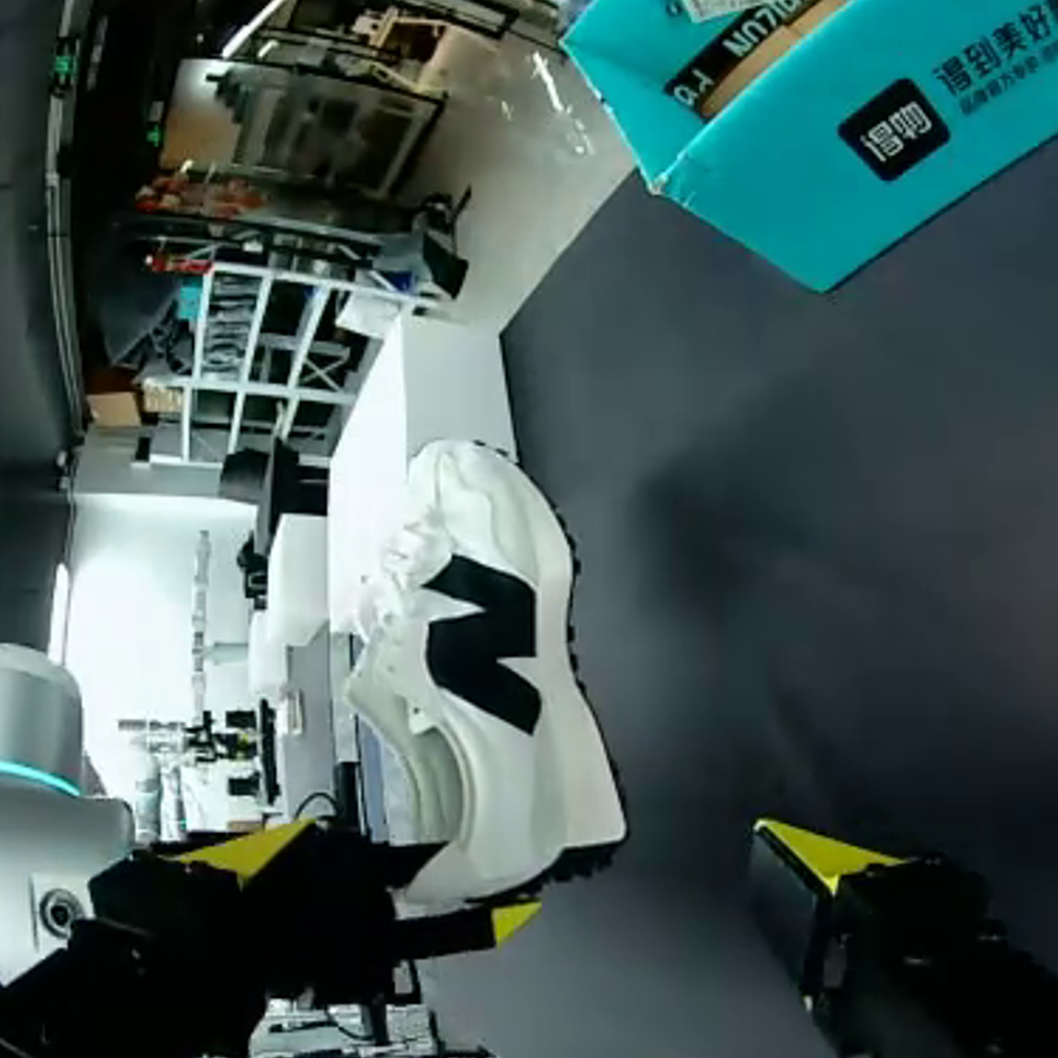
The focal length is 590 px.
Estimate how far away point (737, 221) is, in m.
0.269
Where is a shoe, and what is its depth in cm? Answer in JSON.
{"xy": [461, 684], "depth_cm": 29.4}
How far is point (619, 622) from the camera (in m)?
0.512
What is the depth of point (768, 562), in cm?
37.7
